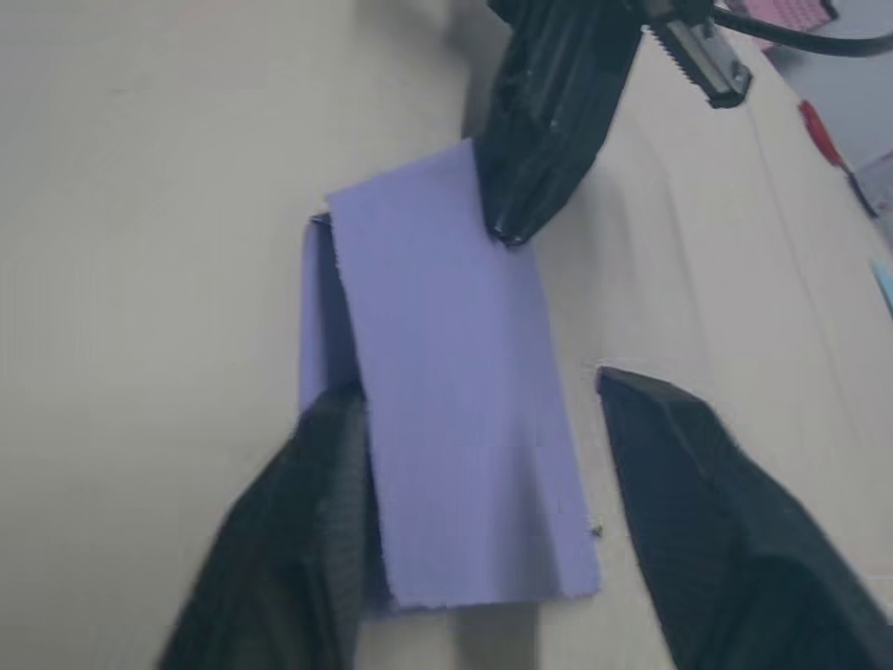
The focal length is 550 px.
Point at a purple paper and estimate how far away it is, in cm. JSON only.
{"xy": [482, 508], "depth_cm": 10.3}
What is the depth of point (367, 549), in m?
0.09
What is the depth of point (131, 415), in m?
0.08
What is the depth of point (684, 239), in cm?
25.9
